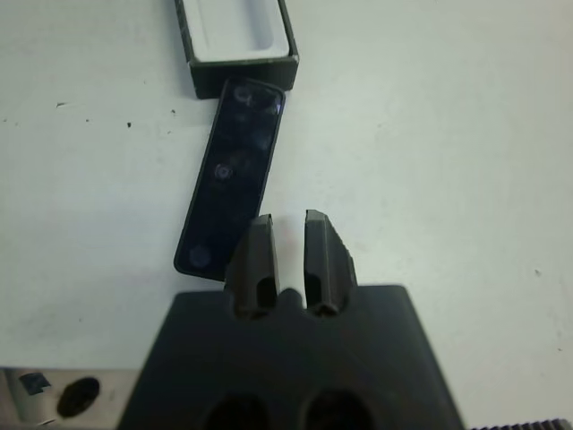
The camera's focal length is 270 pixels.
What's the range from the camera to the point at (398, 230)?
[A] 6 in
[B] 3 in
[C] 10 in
[A] 6 in
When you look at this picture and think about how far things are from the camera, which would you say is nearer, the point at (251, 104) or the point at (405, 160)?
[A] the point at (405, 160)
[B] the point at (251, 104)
[B] the point at (251, 104)
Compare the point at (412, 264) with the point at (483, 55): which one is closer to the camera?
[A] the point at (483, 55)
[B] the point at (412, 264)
[B] the point at (412, 264)
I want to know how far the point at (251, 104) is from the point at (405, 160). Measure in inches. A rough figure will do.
3 in.
